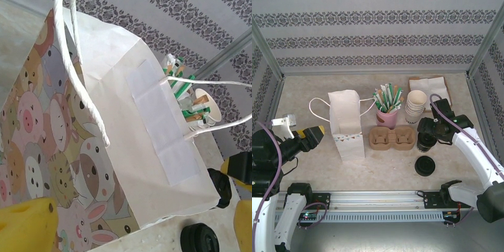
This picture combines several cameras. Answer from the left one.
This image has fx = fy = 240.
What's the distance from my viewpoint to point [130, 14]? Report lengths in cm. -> Approx. 72.0 cm
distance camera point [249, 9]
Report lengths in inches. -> Approx. 31.1 in
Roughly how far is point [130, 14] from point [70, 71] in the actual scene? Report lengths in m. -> Approx. 0.694 m
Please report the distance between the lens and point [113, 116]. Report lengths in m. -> Approx. 0.326 m
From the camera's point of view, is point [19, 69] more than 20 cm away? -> Yes
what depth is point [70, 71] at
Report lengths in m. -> Approx. 0.103 m
